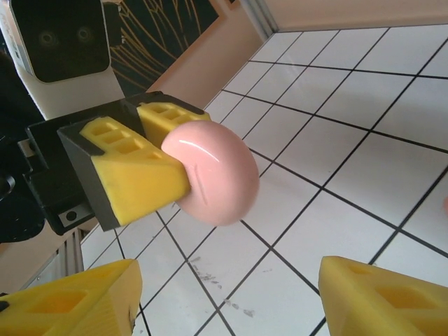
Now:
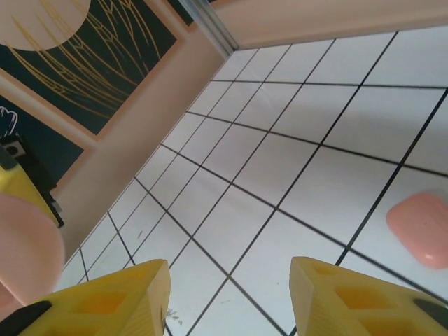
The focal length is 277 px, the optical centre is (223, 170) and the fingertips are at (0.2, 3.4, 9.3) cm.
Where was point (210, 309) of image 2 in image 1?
[251, 276]
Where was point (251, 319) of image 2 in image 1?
[295, 287]
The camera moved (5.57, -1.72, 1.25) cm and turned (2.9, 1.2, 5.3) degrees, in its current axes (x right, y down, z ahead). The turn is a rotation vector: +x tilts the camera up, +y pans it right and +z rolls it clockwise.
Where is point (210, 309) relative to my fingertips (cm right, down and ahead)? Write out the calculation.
In image 1: (251, 276)
Lens distortion: small
Corrected for the turn = (251, 276) rotated by (-2.9, -1.2, -5.3) degrees = (256, 289)
Disparity in x = 256 - 210 = 46 px
Pixels from centre = 256 - 223 = 33 px
Depth = (focal length * move right - pixels from centre * move ahead) / disparity = (277 * 5.57 - 33 * 1.25) / 46 = (1542.89 - 41.25) / 46 = 1501.64 / 46 = 32.6 cm
Right of the camera ~ -1.6 cm
Down from the camera ~ 16.5 cm
From the fingertips = (right, down, depth) - fingertips = (-1.6, 16.5, 32.6) - (0.2, 3.4, 9.3) = (-1.8, 13.1, 23.3) cm
Would closing now pinch that exact spot? no
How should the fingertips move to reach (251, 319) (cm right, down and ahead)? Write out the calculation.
In image 1: (295, 287)
Lens distortion: small
Corrected for the turn = (295, 287) rotated by (-2.9, -1.2, -5.3) degrees = (302, 296)
Disparity in x = 302 - 251 = 51 px
Pixels from centre = 302 - 223 = 79 px
Depth = (focal length * move right - pixels from centre * move ahead) / disparity = (277 * 5.57 - 79 * 1.25) / 51 = (1542.89 - 98.75) / 51 = 1444.14 / 51 = 28.3 cm
Right of the camera = (x - centre x) * depth / focal length = (251 - 223) * 28.3 / 277 = 2.9 cm
Down from the camera = (y - centre y) * depth / focal length = (319 - 170) * 28.3 / 277 = 15.2 cm
From the fingertips = (right, down, depth) - fingertips = (2.9, 15.2, 28.3) - (0.2, 3.4, 9.3) = (2.7, 11.8, 19.0) cm
Would closing now pinch that exact spot? no
